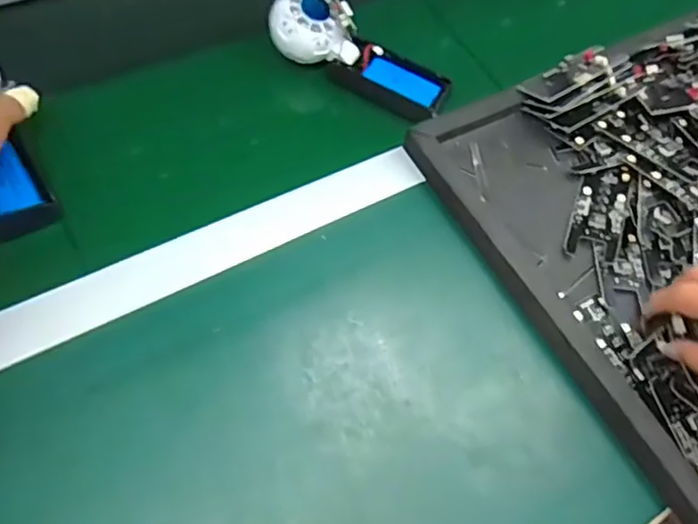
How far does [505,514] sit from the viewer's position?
0.401m

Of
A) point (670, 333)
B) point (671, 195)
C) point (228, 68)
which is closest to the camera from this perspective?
point (670, 333)

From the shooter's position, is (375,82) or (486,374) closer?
(486,374)

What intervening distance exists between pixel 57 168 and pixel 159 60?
149 mm

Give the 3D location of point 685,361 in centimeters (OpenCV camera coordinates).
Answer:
(22.2, 6.6, 39.7)

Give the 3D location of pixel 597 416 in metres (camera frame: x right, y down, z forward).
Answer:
(0.176, 0.109, 0.431)

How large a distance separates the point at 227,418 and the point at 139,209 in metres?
0.260

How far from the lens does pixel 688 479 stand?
39.3cm

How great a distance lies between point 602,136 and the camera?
1.702 ft

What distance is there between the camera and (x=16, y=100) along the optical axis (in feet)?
1.515

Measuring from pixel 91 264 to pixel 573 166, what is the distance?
428 millimetres

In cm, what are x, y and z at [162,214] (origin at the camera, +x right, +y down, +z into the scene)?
(-17.6, -4.5, 59.1)

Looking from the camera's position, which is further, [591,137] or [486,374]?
[591,137]

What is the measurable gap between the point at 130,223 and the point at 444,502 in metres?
0.368

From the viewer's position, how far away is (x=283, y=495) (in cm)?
39.2

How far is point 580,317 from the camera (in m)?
0.449

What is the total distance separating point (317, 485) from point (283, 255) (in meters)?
0.162

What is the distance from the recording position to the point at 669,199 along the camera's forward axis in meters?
0.478

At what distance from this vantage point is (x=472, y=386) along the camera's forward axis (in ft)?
1.427

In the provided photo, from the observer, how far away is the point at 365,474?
40.5cm

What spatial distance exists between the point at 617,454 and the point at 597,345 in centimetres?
7.5

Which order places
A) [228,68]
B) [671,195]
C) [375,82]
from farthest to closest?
[228,68], [375,82], [671,195]
